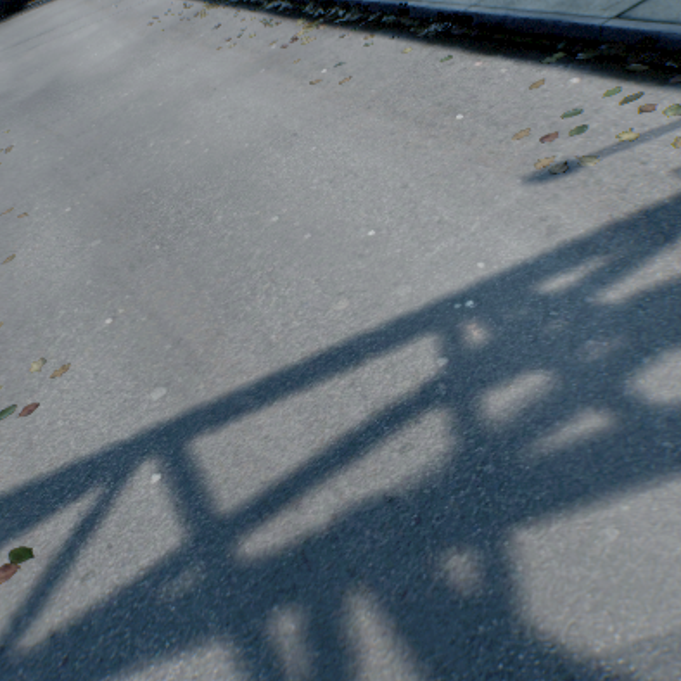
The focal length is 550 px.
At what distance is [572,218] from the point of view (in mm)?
3903

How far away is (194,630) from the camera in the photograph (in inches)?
103

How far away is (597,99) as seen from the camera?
485 centimetres

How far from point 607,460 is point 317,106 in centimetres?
513

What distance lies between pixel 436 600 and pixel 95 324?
11.2 ft

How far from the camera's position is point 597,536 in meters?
2.52

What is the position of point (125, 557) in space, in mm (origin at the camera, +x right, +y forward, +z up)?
(-1172, 2956, -1164)

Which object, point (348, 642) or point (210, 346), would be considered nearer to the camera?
point (348, 642)

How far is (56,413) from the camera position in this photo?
3.86 metres

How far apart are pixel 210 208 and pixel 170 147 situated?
6.54 ft

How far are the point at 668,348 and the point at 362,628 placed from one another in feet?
6.76

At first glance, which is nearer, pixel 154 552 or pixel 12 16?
pixel 154 552

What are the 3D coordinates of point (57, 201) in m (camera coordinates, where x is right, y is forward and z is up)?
(-3.60, 6.55, 1.77)

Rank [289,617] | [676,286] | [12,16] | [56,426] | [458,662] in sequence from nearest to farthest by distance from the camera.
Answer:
1. [458,662]
2. [289,617]
3. [676,286]
4. [56,426]
5. [12,16]

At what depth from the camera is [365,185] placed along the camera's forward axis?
4878mm

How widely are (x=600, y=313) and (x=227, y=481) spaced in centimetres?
231

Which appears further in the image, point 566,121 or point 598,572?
point 566,121

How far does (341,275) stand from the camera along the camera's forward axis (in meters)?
4.11

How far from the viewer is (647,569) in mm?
2401

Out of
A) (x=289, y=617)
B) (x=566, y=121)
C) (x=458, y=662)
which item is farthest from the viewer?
(x=566, y=121)

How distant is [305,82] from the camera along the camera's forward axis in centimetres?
700

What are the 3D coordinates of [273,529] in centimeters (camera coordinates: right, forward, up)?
(-35, 287, -96)

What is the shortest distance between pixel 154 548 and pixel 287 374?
1.27 meters
